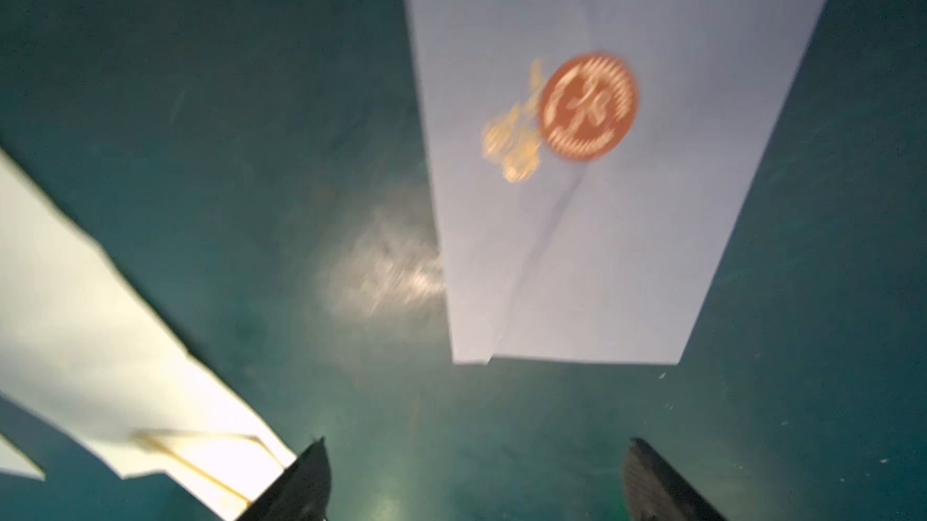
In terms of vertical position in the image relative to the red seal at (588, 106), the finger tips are further down.
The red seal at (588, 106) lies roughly 11 centimeters from the fingertips.
